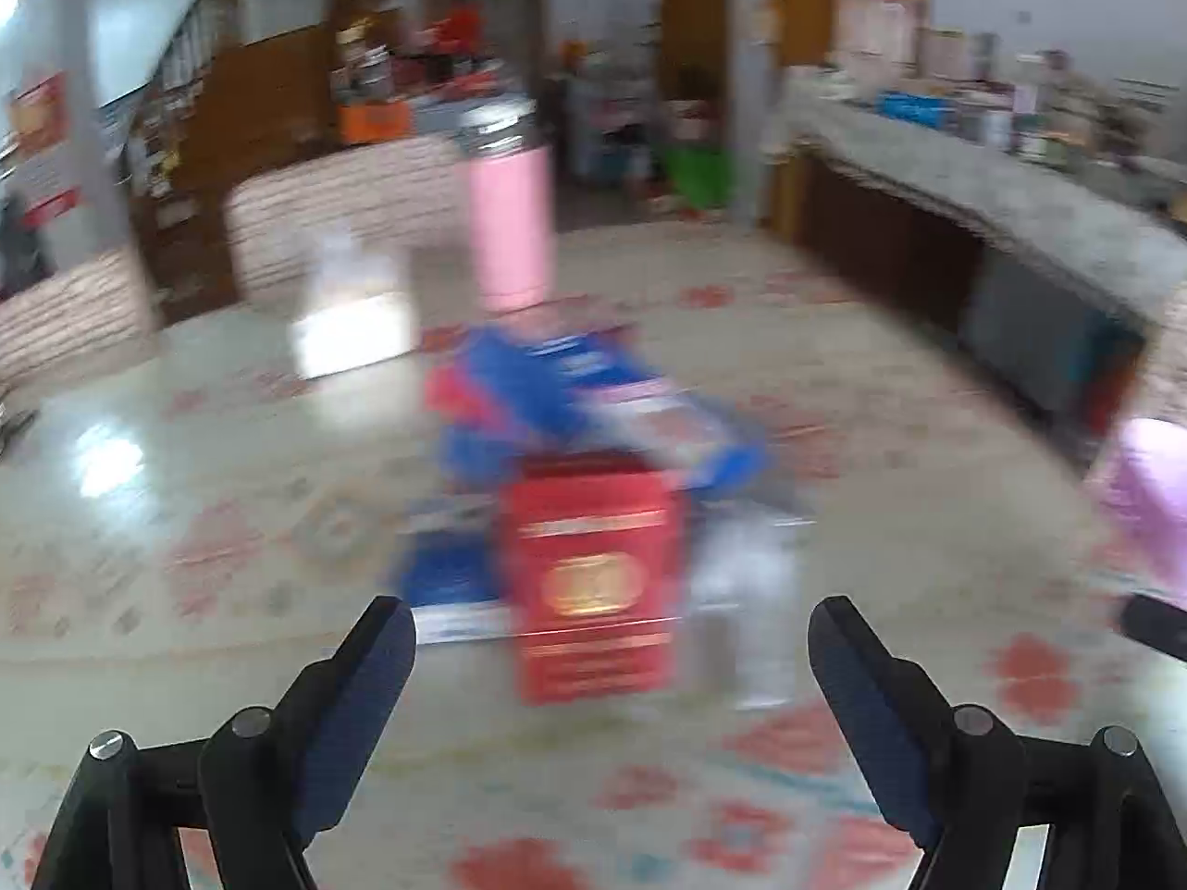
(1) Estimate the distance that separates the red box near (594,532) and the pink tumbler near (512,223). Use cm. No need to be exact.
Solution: about 35 centimetres
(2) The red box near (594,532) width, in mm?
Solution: about 58 millimetres
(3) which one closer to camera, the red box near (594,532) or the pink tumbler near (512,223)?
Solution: the red box
